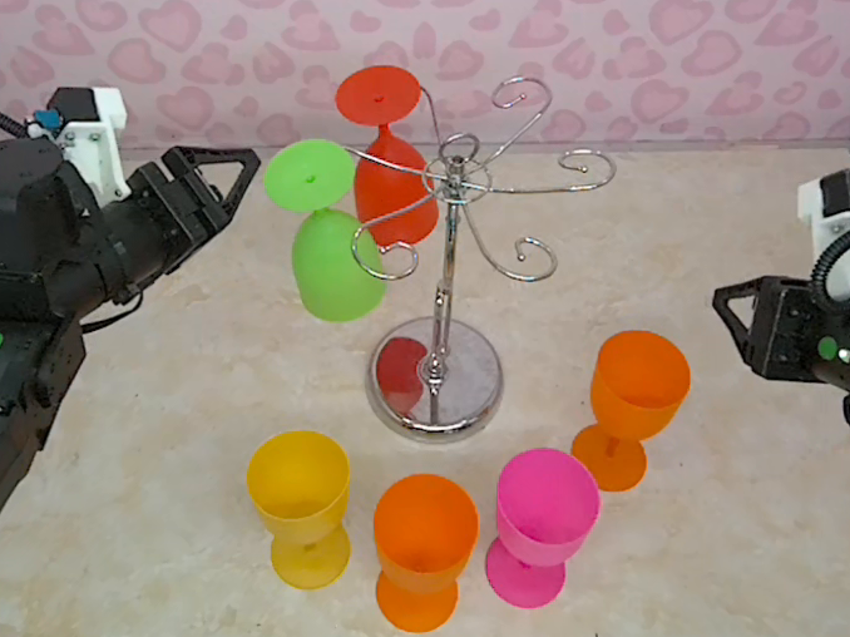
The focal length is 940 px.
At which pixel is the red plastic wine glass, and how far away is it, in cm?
(401, 205), 74.2 cm
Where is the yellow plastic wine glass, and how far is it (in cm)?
(301, 493), 83.2 cm
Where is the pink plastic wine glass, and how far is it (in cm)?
(545, 503), 80.5 cm
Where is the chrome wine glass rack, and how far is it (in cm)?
(423, 371), 100.5 cm
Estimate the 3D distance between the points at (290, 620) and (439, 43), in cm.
66.7
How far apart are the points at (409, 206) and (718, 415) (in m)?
0.469
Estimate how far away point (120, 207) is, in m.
0.642
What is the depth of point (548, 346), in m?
1.039
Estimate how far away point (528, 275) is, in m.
0.690
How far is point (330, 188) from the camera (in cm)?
74.5
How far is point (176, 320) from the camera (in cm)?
107.1
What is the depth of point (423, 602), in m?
0.860
